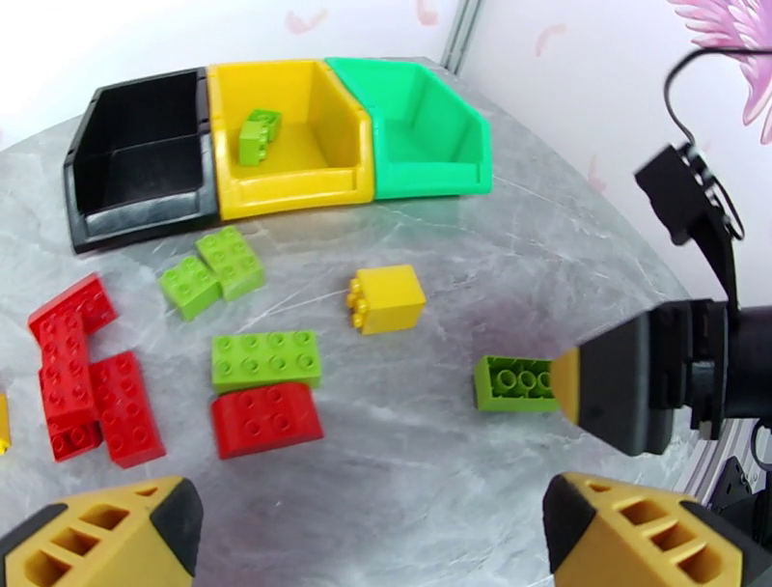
Q: From the camera's view, which side of the stray green brick at <188, 284> should I push, left or right, to slide it toward the yellow lego at <387, 300>?
A: left
Q: For 'the gripper does not have the stray green brick at <188, 284> on its ___ side' to be inaccurate in the camera view, which word goes in the blank, left or right?
A: left
